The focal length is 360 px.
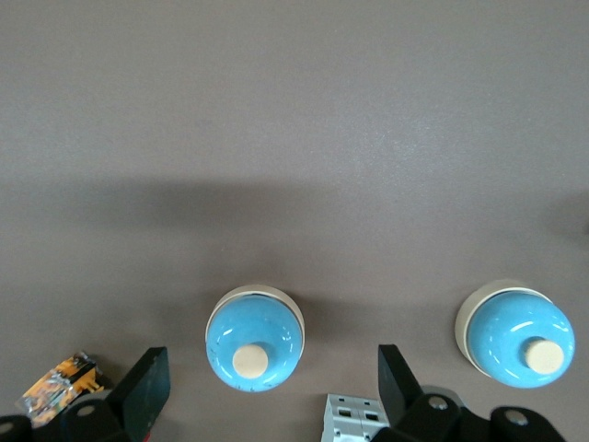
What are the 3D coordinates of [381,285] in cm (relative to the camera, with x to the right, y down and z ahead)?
(5.6, 4.2, 23.5)

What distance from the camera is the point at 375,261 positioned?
0.764 feet

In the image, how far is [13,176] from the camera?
0.227m

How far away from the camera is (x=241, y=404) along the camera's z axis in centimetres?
24.7

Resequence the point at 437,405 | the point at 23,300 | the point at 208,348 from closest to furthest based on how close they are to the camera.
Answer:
the point at 437,405 → the point at 208,348 → the point at 23,300

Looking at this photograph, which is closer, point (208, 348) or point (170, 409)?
point (208, 348)

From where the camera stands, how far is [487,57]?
0.706 feet

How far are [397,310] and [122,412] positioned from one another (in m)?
0.175

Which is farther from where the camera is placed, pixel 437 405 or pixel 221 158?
pixel 221 158

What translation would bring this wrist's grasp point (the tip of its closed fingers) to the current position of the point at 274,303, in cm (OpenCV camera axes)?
(-0.2, -1.1, 5.3)

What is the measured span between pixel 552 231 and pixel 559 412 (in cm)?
12.9

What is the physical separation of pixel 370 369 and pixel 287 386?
5.8 cm

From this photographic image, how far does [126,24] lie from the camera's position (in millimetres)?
214

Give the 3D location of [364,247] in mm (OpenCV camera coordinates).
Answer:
(44, 16, 232)

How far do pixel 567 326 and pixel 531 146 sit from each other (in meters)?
0.110

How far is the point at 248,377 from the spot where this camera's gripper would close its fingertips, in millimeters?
47

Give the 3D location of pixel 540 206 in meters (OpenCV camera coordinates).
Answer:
(0.157, -0.010, 0.227)

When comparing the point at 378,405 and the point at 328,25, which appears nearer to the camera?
the point at 328,25

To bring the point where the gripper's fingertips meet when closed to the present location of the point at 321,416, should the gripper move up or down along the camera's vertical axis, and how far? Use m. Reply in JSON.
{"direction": "down", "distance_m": 0.076}

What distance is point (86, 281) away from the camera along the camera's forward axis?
0.773 ft

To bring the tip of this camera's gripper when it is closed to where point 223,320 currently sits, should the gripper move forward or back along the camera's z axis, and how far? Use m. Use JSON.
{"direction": "forward", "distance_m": 0.045}

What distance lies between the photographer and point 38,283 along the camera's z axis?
0.774ft

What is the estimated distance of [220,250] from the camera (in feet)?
0.763

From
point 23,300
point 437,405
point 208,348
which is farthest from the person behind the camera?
point 23,300

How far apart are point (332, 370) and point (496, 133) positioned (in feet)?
0.617

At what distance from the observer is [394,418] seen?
0.121m

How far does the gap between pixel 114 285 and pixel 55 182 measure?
0.250ft
